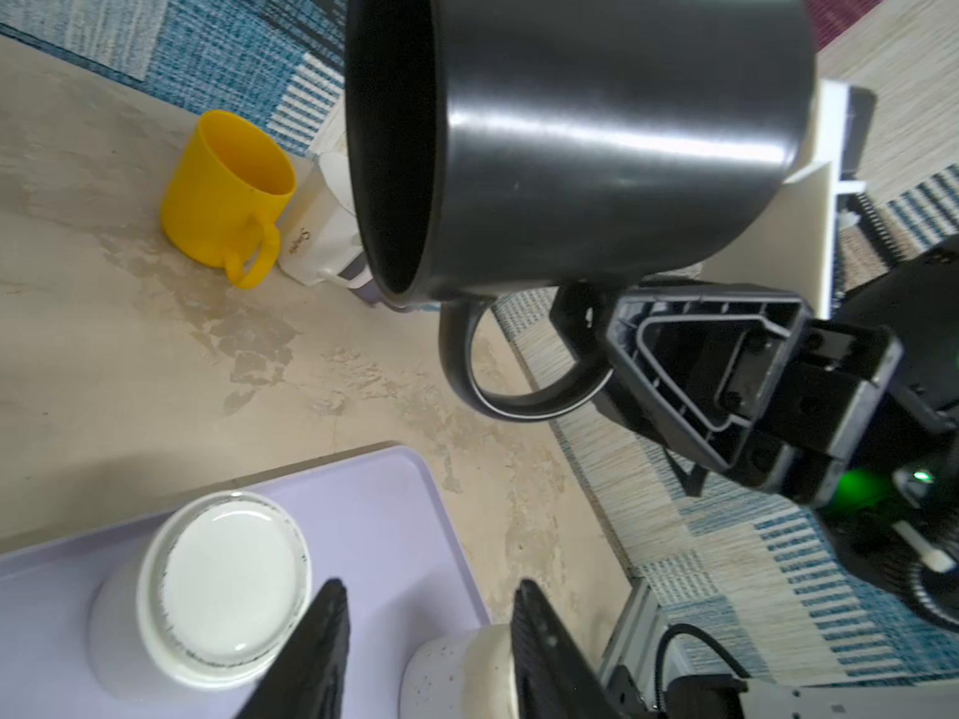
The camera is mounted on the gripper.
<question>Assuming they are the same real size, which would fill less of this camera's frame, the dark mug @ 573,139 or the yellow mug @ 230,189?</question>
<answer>the yellow mug</answer>
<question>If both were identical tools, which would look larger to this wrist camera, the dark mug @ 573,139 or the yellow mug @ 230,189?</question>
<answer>the dark mug</answer>
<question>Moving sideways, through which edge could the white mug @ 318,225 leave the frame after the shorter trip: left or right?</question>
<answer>left</answer>
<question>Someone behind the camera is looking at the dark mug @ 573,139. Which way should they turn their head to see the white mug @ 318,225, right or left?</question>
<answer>left</answer>
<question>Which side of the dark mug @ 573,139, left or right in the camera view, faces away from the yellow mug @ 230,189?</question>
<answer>right</answer>
